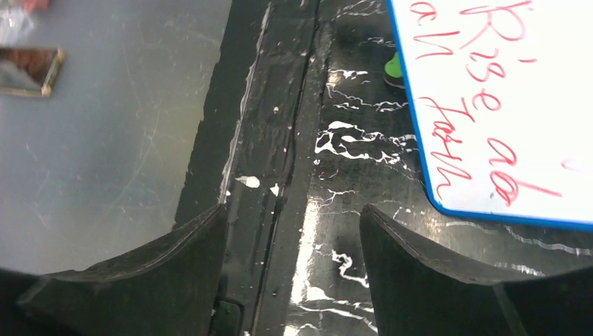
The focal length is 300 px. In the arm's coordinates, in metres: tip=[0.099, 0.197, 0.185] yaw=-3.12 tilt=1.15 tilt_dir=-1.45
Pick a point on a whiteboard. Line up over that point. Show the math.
Whiteboard: pixel (497, 54)
Where the gripper would land: (323, 231)
Error right in the picture ≈ 0.140 m
Error up in the picture ≈ 0.110 m
Picture right, in the arm's axes = (cos(yaw), sin(yaw)) = (cos(-3.12), sin(-3.12)) = (-1.000, -0.022)
Picture up, in the arm's axes = (-sin(yaw), cos(yaw)) = (0.022, -1.000)
Move = error right × picture right + error up × picture up = 0.140 × (-1.000, -0.022) + 0.110 × (0.022, -1.000) = (-0.138, -0.113) m
Goal = tip + move = (0.099, 0.197) + (-0.138, -0.113) = (-0.039, 0.084) m
Length of the move = √((-0.138)² + (-0.113)²) = 0.178 m
Lined up to begin with (within 0.02 m)? 0.178 ≥ 0.02, so no
